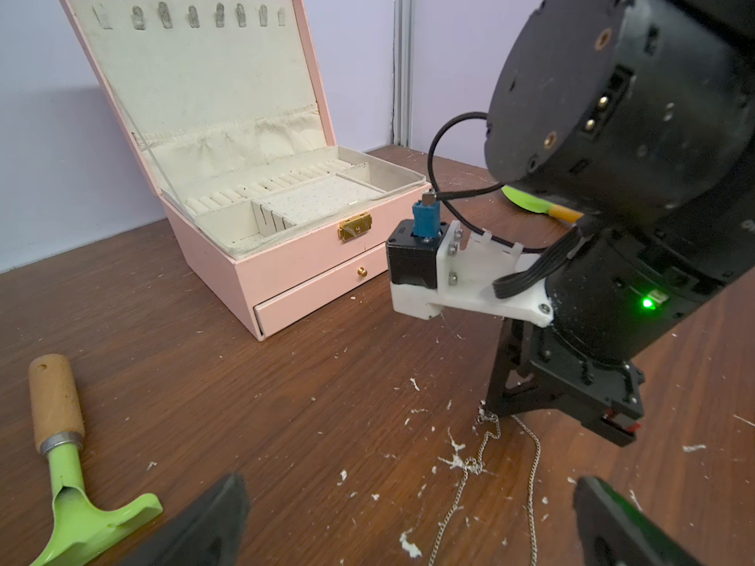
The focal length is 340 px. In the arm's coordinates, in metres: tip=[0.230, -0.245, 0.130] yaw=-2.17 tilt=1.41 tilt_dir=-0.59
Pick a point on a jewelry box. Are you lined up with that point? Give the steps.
Jewelry box: pixel (297, 267)
Spot straight below the gripper: below the image
Gap right in the image ≈ -0.101 m
Gap up in the image ≈ 0.218 m
Image right, in the arm's axes = (cos(yaw), sin(yaw)) = (cos(-2.17), sin(-2.17)) = (-0.564, -0.826)
Image up, in the arm's axes = (-sin(yaw), cos(yaw)) = (0.826, -0.564)
Move = gap right × image right + gap up × image up = -0.101 × (-0.564, -0.826) + 0.218 × (0.826, -0.564) = (0.237, -0.040) m
Goal = tip + move = (0.230, -0.245) + (0.237, -0.040) = (0.467, -0.285) m
Distance to move = √(0.237² + (-0.040)²) = 0.240 m
Lined up (within 0.02 m)? 0.240 ≥ 0.02, so no
